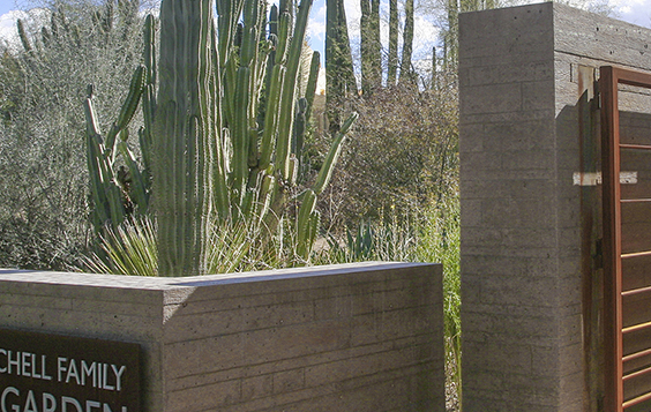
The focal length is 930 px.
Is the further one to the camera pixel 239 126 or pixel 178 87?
pixel 239 126

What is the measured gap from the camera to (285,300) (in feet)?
16.4

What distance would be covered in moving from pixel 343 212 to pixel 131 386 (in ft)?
29.1

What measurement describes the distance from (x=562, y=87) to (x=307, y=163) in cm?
900

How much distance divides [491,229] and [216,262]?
2.79 meters

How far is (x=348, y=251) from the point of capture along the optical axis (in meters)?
8.37

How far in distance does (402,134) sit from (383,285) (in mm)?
8905

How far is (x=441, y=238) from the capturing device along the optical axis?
7957 mm

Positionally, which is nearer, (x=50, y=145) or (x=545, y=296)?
(x=545, y=296)

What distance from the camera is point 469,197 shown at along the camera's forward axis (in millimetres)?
5595

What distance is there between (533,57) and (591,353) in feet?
5.96

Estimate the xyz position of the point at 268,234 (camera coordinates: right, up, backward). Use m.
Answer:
(-0.51, -0.26, -8.81)

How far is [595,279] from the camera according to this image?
17.9ft

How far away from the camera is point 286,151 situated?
964 centimetres

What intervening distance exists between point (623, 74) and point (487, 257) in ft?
4.55

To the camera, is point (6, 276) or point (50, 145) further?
point (50, 145)

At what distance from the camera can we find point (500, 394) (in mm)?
5491

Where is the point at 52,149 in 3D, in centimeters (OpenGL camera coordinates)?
(-336, 72, -1227)

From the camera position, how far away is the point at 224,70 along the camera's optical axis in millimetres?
9148

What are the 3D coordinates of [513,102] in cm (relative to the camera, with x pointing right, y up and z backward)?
(110, 61, -536)

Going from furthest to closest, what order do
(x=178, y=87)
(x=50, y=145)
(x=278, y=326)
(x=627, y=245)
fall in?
(x=50, y=145)
(x=178, y=87)
(x=627, y=245)
(x=278, y=326)

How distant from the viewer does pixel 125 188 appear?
10042 mm

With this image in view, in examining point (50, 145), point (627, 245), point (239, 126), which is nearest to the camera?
point (627, 245)
